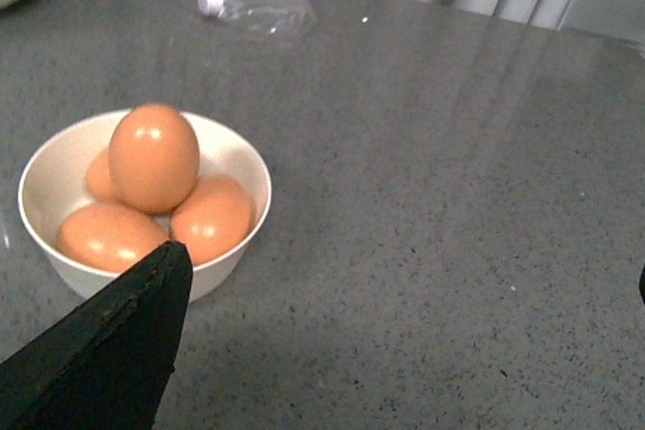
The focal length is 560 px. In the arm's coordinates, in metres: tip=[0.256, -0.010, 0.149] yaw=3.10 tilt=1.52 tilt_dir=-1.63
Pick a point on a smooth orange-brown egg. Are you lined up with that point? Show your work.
Smooth orange-brown egg: pixel (106, 236)
Where the gripper would land if lowered straight down: below the picture
Gap right in the picture ≈ -0.100 m
Gap up in the picture ≈ 0.114 m
Picture right, in the arm's axes = (cos(yaw), sin(yaw)) = (cos(3.10), sin(3.10)) = (-0.999, 0.042)
Picture up, in the arm's axes = (-sin(yaw), cos(yaw)) = (-0.042, -0.999)
Move = gap right × picture right + gap up × picture up = -0.100 × (-0.999, 0.042) + 0.114 × (-0.042, -0.999) = (0.095, -0.118) m
Target = tip + move = (0.256, -0.010) + (0.095, -0.118) = (0.351, -0.128) m
Distance to move = √(0.095² + (-0.118)²) = 0.151 m
Lined up (within 0.02 m)? 0.151 ≥ 0.02, so no
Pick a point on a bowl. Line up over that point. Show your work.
Bowl: pixel (50, 184)
Where the gripper would land if lowered straight down: below the picture
Gap right in the picture ≈ -0.141 m
Gap up in the picture ≈ 0.148 m
Picture right, in the arm's axes = (cos(yaw), sin(yaw)) = (cos(3.10), sin(3.10)) = (-0.999, 0.042)
Picture up, in the arm's axes = (-sin(yaw), cos(yaw)) = (-0.042, -0.999)
Move = gap right × picture right + gap up × picture up = -0.141 × (-0.999, 0.042) + 0.148 × (-0.042, -0.999) = (0.135, -0.154) m
Target = tip + move = (0.256, -0.010) + (0.135, -0.154) = (0.391, -0.164) m
Distance to move = √(0.135² + (-0.154)²) = 0.205 m
Lined up before moving (within 0.02 m)? 0.205 ≥ 0.02, so no
